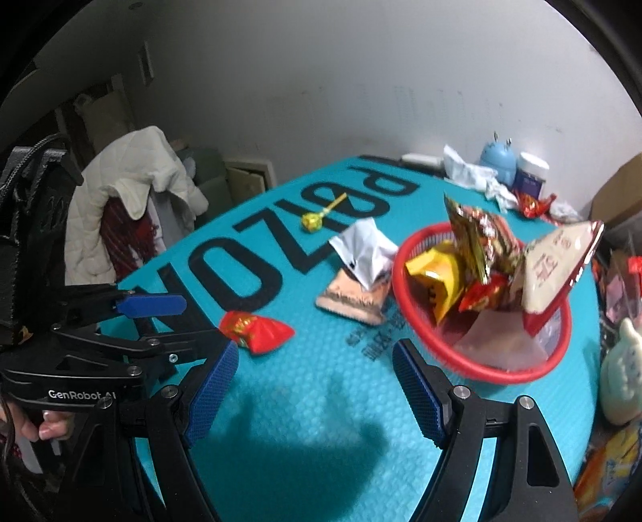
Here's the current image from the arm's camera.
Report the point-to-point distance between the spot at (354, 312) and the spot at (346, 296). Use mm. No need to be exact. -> 16 millimeters
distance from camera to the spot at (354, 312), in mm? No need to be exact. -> 221 millimeters
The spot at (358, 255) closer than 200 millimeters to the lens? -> No
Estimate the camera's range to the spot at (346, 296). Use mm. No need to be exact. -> 222 millimeters
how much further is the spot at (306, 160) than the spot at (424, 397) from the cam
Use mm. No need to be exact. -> 709 millimeters
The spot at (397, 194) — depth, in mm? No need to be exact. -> 401 millimeters
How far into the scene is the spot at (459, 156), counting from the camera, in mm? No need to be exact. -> 406 millimeters
